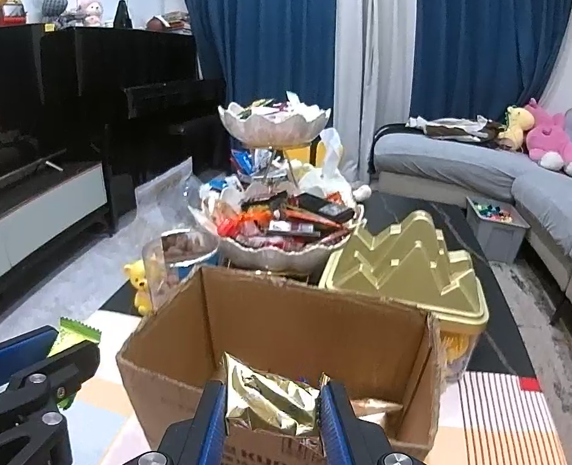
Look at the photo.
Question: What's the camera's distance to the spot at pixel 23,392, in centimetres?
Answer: 9.7 centimetres

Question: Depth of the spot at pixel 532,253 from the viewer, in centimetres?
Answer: 160.7 centimetres

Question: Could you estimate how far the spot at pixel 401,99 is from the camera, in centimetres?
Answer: 247.3 centimetres

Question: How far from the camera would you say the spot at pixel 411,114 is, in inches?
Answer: 98.1 inches

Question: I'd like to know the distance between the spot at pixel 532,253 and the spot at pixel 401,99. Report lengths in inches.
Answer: 55.5 inches

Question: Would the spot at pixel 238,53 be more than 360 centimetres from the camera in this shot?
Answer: no

